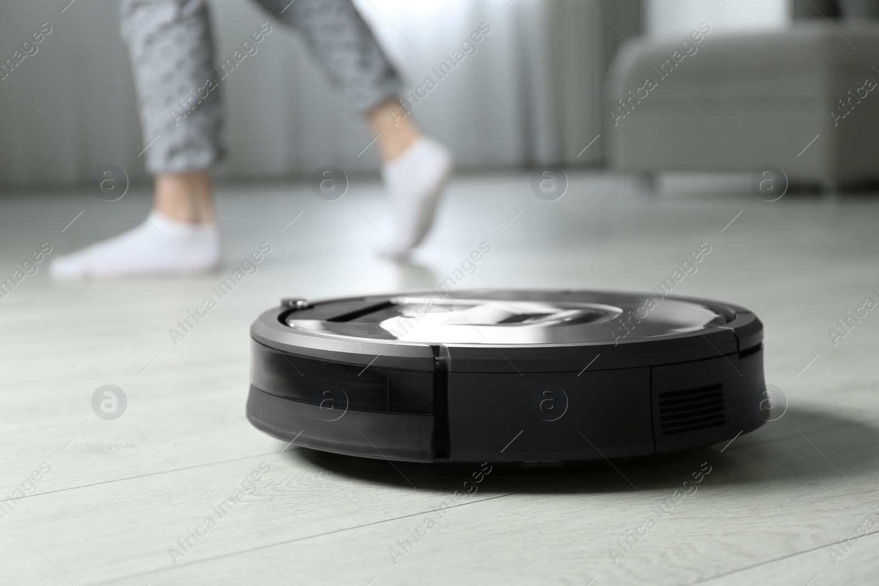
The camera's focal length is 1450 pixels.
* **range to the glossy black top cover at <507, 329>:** 0.984 meters
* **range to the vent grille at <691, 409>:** 0.943 meters
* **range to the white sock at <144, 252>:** 2.038 meters
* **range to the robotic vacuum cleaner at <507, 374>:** 0.912 meters
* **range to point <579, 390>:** 0.919 meters
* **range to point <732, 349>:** 0.966 meters
